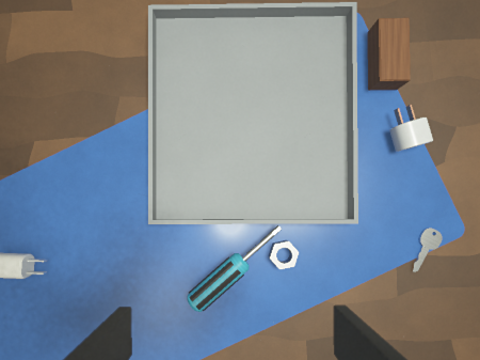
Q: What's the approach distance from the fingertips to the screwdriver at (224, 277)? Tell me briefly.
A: About 15.0 centimeters.
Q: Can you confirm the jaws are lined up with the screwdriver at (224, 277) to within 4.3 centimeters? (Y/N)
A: Y.
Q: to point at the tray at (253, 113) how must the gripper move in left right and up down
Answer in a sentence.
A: Shift 2.4 centimeters to the right and 14.9 centimeters up.
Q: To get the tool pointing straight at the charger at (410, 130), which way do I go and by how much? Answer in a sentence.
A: Move 17.2 centimeters to the right and 12.4 centimeters up.
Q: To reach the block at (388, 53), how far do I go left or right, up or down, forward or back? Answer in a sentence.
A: Travel 15.4 centimeters to the right, 20.0 centimeters up and 15.2 centimeters forward.
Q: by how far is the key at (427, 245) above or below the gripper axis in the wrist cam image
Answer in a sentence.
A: Nudge it 1.1 centimeters up.
